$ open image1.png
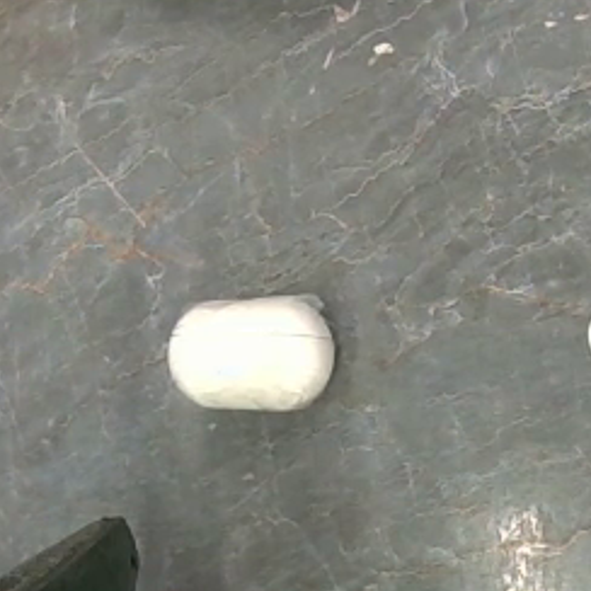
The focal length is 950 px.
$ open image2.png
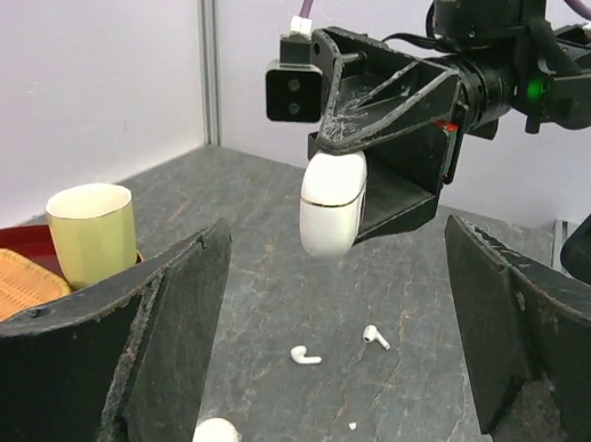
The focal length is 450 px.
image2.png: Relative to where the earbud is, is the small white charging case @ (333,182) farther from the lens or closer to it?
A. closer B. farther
A. closer
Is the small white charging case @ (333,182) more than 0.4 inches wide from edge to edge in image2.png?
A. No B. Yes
B. Yes
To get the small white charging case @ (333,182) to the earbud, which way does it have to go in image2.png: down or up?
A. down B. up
A. down
